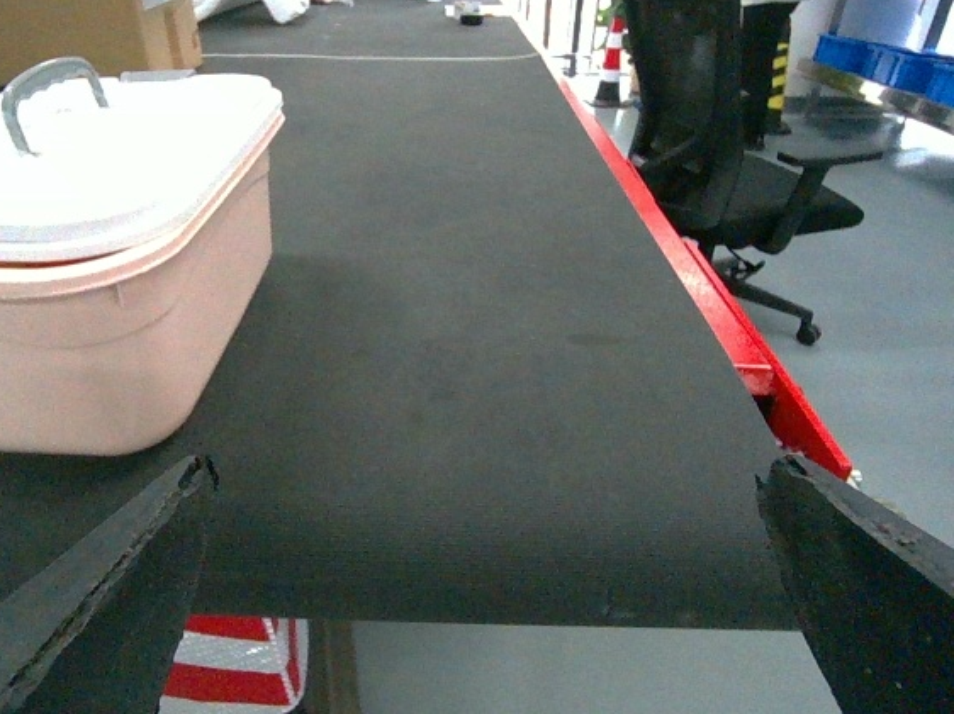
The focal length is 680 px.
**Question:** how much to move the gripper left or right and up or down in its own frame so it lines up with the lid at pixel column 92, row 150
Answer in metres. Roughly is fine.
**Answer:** left 0.22 metres / down 0.05 metres

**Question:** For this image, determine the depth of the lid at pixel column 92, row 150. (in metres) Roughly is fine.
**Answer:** ~0.42 metres

